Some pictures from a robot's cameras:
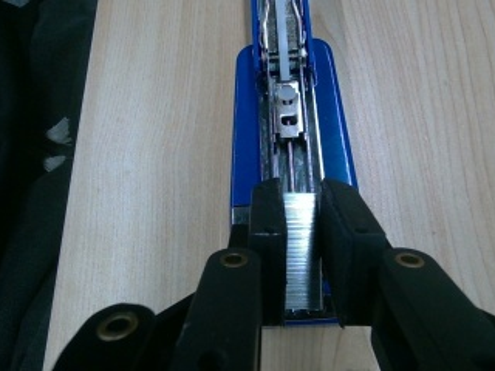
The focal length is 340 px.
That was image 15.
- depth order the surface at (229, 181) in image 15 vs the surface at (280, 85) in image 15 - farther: surface at (229, 181) in image 15
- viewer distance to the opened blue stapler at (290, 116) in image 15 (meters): 0.133
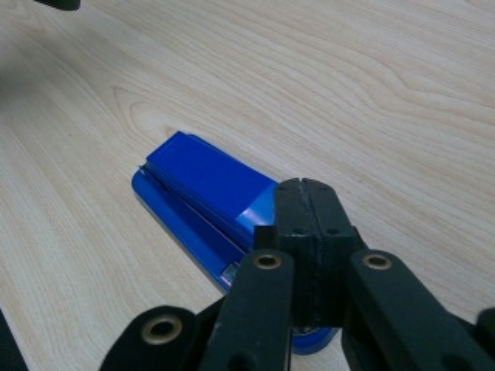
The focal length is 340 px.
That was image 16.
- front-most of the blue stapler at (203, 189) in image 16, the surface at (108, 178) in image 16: blue stapler at (203, 189) in image 16
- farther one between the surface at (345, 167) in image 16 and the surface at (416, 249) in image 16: surface at (345, 167) in image 16
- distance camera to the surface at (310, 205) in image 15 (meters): 0.098
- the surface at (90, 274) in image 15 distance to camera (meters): 0.161
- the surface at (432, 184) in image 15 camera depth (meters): 0.147
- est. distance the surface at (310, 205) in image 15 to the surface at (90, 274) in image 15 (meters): 0.116
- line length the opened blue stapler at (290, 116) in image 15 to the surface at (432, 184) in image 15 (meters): 0.074
